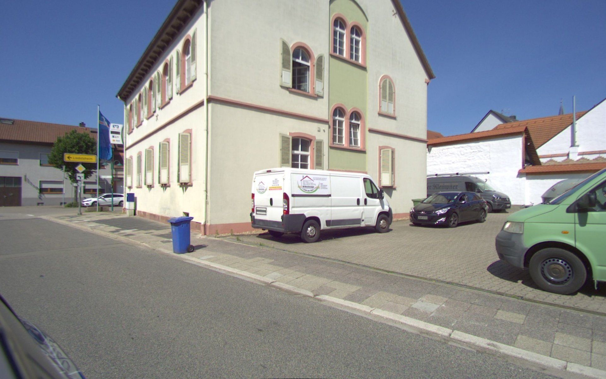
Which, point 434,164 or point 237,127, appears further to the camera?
point 434,164

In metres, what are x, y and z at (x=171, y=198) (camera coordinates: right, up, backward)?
(-5.57, -0.44, -13.79)

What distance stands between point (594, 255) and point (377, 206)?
7115 millimetres

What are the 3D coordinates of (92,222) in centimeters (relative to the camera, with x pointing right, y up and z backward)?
(-1118, -179, -1712)

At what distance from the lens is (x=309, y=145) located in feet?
43.8

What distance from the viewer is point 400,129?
17224 mm

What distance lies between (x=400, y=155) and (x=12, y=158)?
4020 cm

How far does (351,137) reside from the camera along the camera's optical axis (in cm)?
1529

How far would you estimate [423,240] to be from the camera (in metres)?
9.61

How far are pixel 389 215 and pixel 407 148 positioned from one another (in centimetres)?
718

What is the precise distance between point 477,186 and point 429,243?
1464 centimetres

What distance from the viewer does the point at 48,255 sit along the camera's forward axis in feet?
26.5

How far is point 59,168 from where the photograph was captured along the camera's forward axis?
110ft

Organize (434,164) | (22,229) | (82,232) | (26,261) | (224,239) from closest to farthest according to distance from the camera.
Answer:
(26,261)
(224,239)
(82,232)
(22,229)
(434,164)

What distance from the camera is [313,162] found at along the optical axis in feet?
43.6

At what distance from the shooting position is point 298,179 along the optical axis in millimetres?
9171

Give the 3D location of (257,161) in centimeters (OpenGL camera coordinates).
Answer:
(-150, 96, -1164)

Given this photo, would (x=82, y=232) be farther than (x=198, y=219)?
Yes

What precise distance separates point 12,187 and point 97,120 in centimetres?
1787

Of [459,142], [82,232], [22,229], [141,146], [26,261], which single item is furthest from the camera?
[459,142]

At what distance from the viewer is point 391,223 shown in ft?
38.5

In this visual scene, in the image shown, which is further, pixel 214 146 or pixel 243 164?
pixel 243 164

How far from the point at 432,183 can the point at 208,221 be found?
18.6 meters
